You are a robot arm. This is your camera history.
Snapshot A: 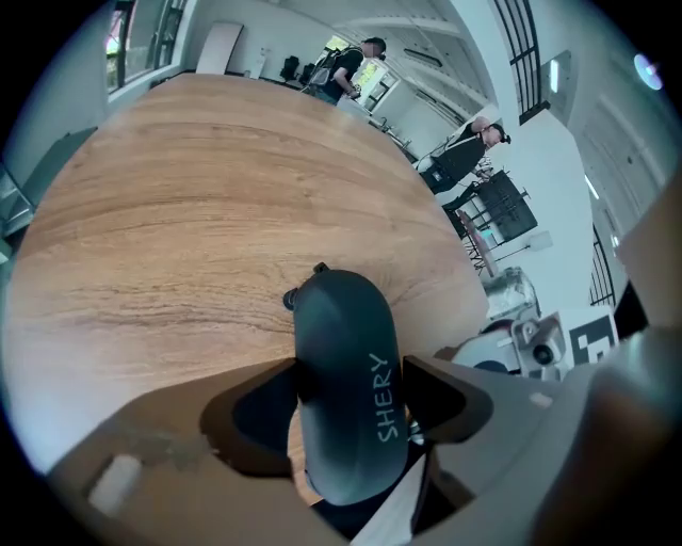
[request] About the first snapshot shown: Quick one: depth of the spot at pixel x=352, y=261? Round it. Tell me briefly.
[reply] 18 centimeters or so.
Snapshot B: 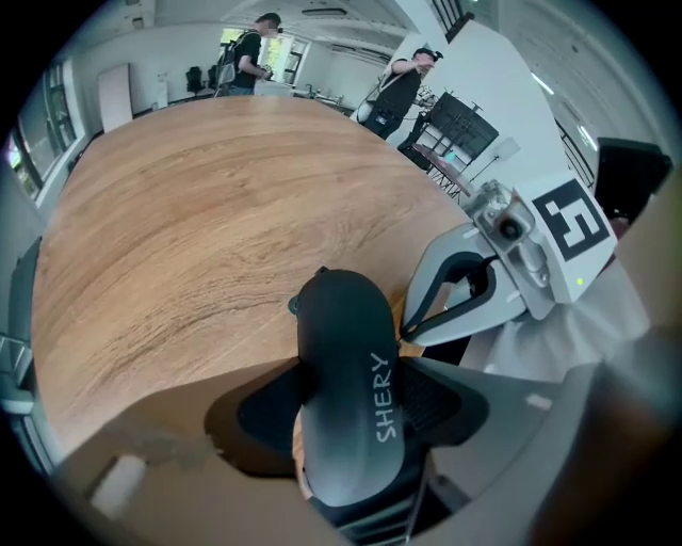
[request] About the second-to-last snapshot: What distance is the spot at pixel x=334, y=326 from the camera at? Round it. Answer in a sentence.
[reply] I'd estimate 10 centimeters.
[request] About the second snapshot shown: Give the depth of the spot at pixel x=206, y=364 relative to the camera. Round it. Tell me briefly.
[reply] Close to 9 centimeters.
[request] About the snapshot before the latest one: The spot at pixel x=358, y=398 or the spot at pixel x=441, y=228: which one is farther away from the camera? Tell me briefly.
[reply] The spot at pixel x=441, y=228.
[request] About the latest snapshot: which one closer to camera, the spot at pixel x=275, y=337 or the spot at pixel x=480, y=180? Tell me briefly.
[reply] The spot at pixel x=275, y=337, I think.
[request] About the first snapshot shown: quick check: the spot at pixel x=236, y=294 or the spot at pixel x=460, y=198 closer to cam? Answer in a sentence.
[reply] It looks like the spot at pixel x=236, y=294 is nearer.
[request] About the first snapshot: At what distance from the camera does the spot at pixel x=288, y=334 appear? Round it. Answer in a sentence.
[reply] The camera is 12 centimeters from the spot at pixel x=288, y=334.
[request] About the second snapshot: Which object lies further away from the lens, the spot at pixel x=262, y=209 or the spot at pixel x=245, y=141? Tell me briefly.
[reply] The spot at pixel x=245, y=141.
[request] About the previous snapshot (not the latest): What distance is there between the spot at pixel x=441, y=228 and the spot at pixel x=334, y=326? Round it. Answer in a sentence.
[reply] I'd say 50 centimeters.
